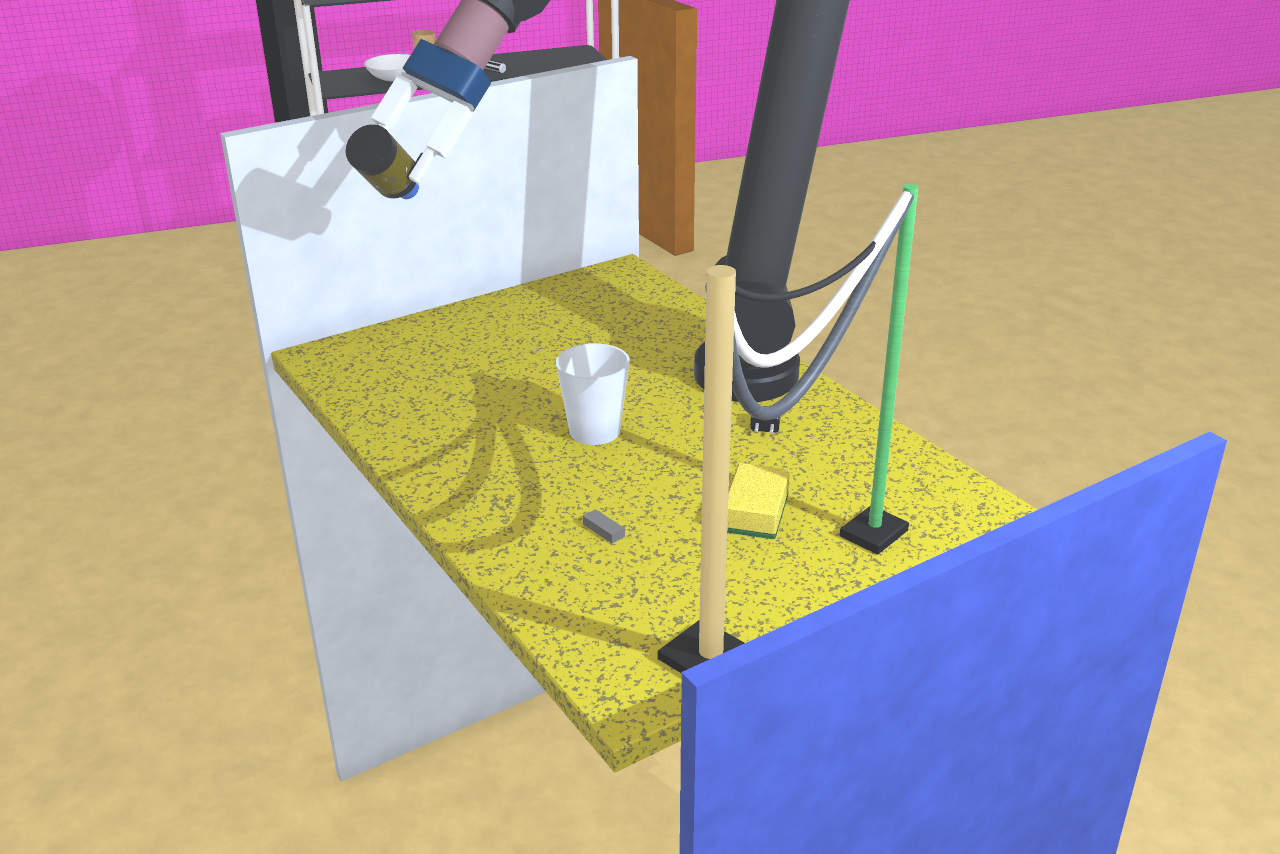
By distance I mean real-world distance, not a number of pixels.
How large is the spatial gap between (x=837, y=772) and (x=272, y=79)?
2.707 m

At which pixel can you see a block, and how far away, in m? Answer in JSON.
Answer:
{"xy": [603, 526], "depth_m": 1.467}

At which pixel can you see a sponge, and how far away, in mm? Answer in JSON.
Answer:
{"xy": [757, 500], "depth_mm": 1468}

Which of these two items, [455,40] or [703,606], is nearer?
[703,606]

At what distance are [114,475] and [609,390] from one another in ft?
6.490

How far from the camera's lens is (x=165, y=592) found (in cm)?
275.1

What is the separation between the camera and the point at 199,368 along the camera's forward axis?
3.583 meters

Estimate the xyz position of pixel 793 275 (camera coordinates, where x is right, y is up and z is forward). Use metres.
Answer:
(0.478, 0.472, 4.064)

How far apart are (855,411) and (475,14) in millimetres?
693

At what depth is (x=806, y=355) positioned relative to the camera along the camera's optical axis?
3.619 metres

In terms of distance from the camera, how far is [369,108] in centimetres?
177.9

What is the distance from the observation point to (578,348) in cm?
164.3

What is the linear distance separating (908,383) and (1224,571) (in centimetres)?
97.4

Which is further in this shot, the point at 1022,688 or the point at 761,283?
the point at 761,283

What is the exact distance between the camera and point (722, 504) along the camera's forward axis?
3.869 feet

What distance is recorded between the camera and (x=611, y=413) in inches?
63.53

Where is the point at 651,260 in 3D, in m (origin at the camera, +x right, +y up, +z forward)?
(0.037, 0.532, 4.168)

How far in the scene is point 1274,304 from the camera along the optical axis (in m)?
3.865

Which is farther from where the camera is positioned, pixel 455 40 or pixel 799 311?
pixel 799 311
